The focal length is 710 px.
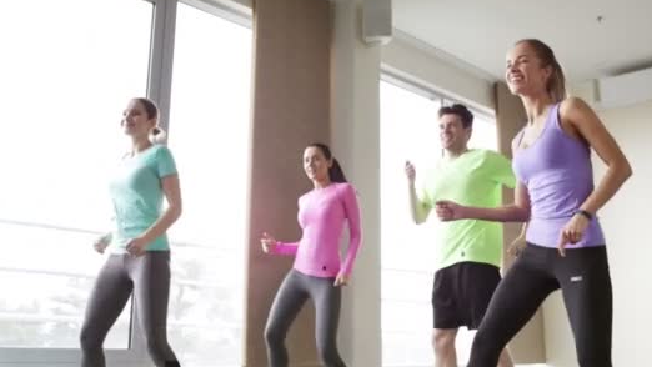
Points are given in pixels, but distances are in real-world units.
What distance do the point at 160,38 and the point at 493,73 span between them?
2785 millimetres

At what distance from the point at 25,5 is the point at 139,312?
1556mm

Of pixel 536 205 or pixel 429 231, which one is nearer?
pixel 536 205

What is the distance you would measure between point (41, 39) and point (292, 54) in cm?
124

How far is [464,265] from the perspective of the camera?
265cm

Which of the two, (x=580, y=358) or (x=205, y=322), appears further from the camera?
(x=205, y=322)

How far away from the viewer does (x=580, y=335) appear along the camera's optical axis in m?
1.61

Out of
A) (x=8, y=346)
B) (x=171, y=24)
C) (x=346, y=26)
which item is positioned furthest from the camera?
(x=346, y=26)

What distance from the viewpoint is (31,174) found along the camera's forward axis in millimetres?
2965

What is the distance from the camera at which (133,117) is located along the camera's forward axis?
2.53 meters

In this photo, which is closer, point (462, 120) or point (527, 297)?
point (527, 297)

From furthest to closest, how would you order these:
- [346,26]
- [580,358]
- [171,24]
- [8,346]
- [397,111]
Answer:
[397,111] > [346,26] > [171,24] > [8,346] > [580,358]

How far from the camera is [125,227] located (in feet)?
7.90

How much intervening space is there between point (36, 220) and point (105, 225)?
0.31 metres

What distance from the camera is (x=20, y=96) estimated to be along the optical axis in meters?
2.96

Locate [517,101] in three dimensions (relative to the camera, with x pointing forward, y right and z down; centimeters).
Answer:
(546, 147, -63)

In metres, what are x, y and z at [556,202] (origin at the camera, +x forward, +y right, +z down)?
(1.75, 0.57, 0.05)

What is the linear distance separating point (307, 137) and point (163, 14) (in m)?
0.96

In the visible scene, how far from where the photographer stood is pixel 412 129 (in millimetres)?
4981

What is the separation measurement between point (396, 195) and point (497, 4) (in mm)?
1357

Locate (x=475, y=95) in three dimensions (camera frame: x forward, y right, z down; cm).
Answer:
(518, 109, -64)

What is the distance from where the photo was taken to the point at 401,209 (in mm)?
4715

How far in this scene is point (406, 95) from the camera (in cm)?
486
